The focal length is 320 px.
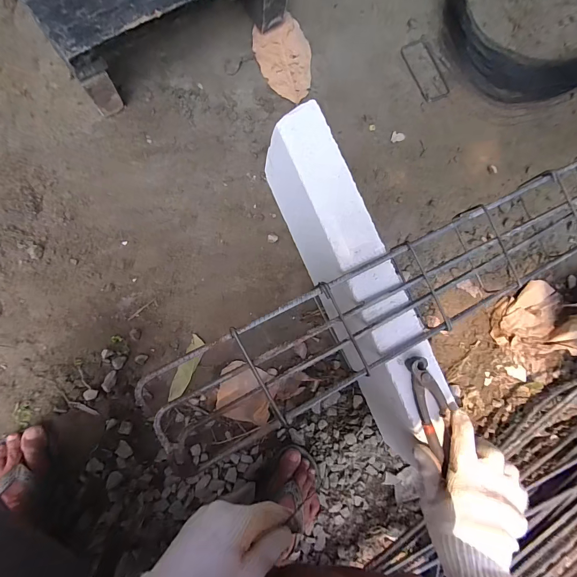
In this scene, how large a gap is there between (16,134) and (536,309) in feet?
3.622

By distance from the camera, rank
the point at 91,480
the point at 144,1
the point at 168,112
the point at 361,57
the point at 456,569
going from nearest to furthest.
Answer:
the point at 456,569 < the point at 144,1 < the point at 91,480 < the point at 168,112 < the point at 361,57

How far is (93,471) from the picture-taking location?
1.768 feet

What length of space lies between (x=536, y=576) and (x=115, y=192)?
96.8cm

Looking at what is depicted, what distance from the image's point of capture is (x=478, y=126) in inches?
28.70

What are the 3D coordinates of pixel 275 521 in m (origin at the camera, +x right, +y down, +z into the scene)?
(-0.014, 0.247, 0.335)

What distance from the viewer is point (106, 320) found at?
57.6cm

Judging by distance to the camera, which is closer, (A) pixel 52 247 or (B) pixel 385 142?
(A) pixel 52 247

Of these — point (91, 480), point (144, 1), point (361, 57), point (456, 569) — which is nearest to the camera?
point (456, 569)

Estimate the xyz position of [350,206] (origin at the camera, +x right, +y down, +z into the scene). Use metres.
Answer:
(0.092, -0.120, 0.464)

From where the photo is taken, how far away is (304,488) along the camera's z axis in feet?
1.812

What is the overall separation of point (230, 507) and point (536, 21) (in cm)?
118.9

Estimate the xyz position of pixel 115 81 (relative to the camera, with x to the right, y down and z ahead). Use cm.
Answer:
(-32.4, -38.9, 59.0)

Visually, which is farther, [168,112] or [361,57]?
[361,57]

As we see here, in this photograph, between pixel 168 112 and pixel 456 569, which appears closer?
pixel 456 569

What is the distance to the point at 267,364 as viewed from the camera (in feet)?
2.006

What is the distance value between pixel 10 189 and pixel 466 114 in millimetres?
950

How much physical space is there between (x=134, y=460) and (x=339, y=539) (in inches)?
15.83

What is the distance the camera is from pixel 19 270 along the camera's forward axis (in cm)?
55.7

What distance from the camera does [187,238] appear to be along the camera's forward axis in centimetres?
61.2

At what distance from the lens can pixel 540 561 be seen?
1.672 ft

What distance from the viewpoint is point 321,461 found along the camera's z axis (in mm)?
608

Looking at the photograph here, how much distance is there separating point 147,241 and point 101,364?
0.782 ft
